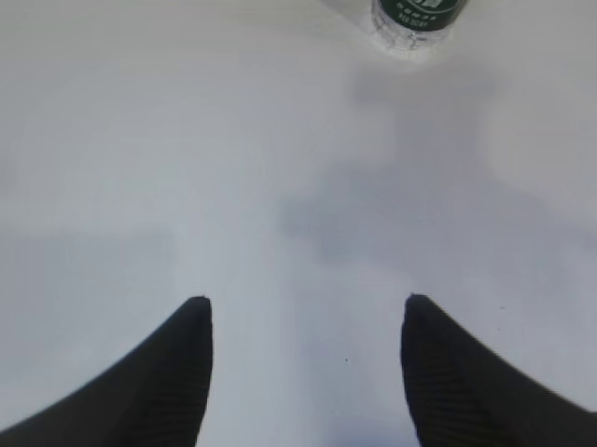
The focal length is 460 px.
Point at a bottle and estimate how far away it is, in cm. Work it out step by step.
Pixel: (409, 25)
Edges: (374, 25), (451, 25)
Apparent span = 451 - 374 = 77 px
Physical span ≈ 5.2 cm
Distance = focal length × physical span / apparent span = 460 × 5.2 / 77 = 31.1 cm
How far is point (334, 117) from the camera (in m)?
0.315
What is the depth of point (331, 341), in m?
0.282
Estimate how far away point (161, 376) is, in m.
0.082
